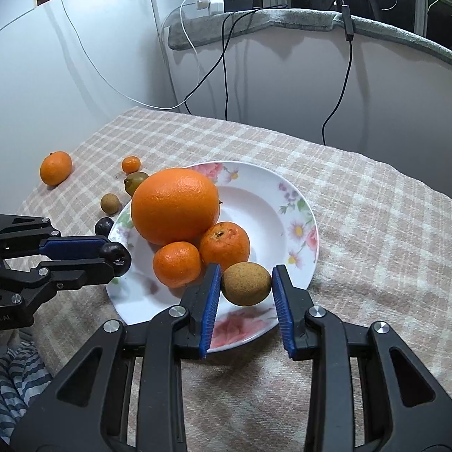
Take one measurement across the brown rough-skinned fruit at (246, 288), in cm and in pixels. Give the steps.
True size ~ 2.6 cm
Edges: (246, 261), (246, 306)
Apparent size = 306 - 261 = 45 px
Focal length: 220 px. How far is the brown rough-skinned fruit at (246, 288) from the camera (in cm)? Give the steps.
Depth = focal length * true size / apparent size = 220 * 2.6 / 45 = 12.7 cm
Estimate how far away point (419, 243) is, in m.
0.173
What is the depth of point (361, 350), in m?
0.063
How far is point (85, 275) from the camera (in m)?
0.106
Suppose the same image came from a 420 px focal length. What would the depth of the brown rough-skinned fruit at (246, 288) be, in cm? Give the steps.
Depth = focal length * true size / apparent size = 420 * 2.6 / 45 = 24.3 cm
